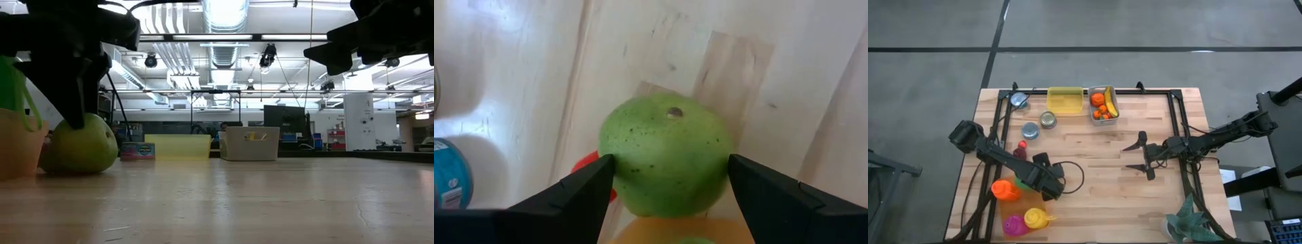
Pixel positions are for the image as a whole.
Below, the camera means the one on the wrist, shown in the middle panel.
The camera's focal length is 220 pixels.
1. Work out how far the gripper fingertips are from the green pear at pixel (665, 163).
1.4cm.
